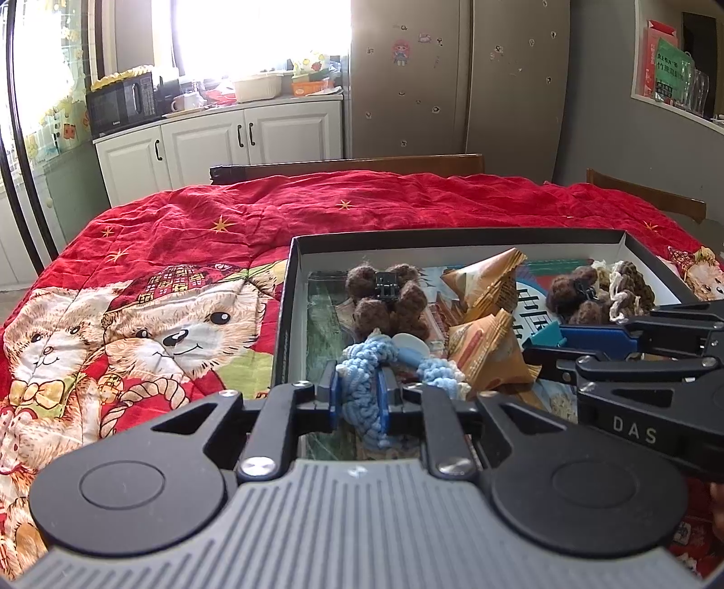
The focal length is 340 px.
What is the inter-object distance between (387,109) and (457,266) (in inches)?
41.36

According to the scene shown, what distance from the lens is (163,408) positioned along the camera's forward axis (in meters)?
0.159

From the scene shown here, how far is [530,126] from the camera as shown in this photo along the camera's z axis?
1144mm

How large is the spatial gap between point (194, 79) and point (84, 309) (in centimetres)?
180.9

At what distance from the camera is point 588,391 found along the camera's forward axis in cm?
10.6

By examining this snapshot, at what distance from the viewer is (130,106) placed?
1224 millimetres

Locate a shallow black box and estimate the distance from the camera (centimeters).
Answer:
(290, 290), 19.8 centimeters

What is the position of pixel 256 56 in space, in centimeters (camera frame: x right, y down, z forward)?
(-58.8, -132.5, 153.7)

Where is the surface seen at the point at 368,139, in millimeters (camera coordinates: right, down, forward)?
(36, -548, 1160)

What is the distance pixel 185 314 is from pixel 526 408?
22.6 cm

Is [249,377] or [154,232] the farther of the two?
[154,232]

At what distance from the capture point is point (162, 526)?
0.038m

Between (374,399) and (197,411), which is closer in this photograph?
(197,411)

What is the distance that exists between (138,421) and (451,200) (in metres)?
0.377

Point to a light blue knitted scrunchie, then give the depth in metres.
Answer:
[362, 367], 0.139 metres

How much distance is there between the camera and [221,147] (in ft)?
4.706

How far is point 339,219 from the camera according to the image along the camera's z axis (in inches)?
12.98

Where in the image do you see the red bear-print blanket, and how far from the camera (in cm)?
(150, 317), 22.1 cm

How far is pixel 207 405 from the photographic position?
0.085 metres

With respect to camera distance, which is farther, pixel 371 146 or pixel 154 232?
pixel 371 146
